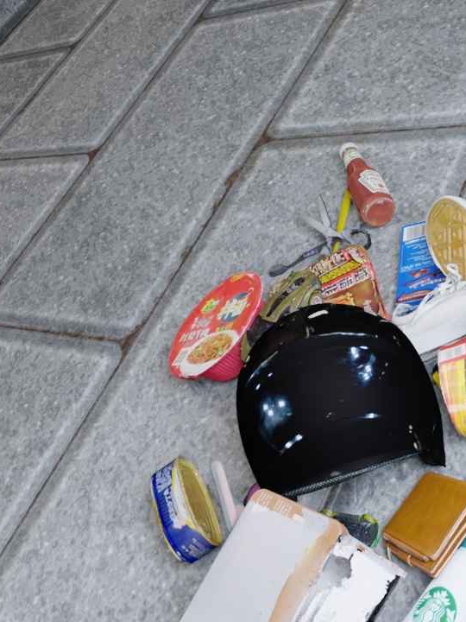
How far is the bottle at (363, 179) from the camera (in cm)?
130.7
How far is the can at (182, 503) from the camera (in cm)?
102.7
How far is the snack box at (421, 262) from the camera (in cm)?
114.5
